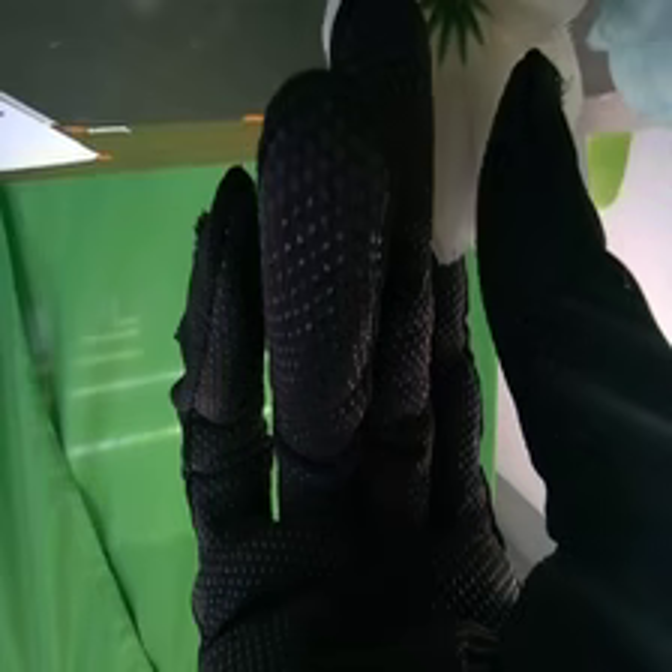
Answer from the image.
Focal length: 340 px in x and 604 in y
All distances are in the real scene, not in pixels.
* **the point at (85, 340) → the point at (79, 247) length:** 17.1 centimeters.
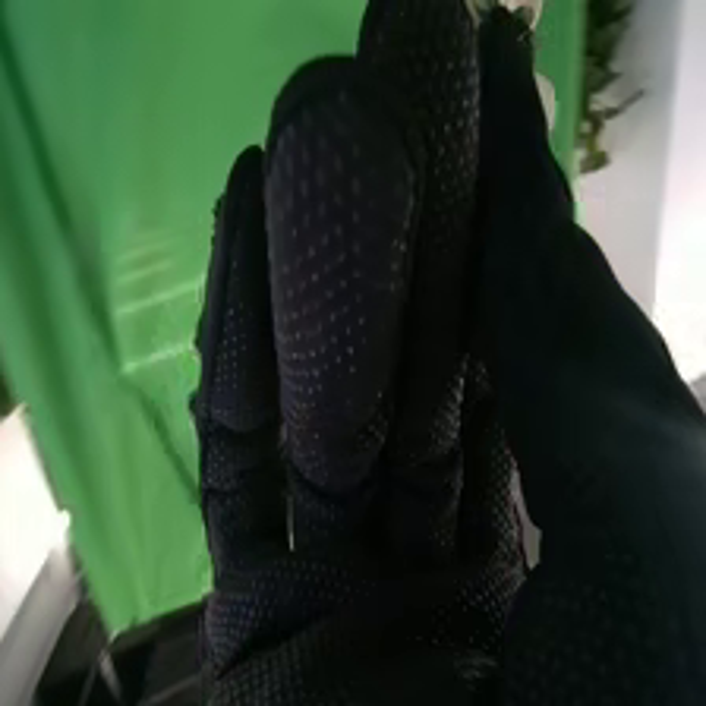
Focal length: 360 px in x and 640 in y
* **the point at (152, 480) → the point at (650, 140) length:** 308.5 centimeters.
